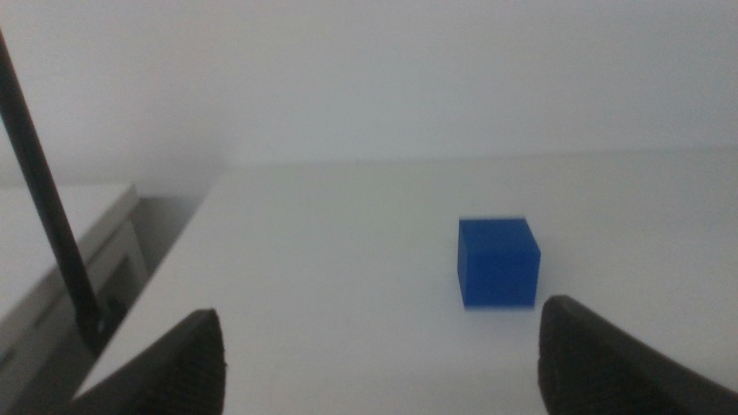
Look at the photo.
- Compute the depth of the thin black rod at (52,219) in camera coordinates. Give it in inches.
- 16.8 inches
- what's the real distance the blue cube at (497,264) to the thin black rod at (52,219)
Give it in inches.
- 13.9 inches
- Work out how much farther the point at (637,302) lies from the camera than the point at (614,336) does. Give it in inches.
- 11.6 inches
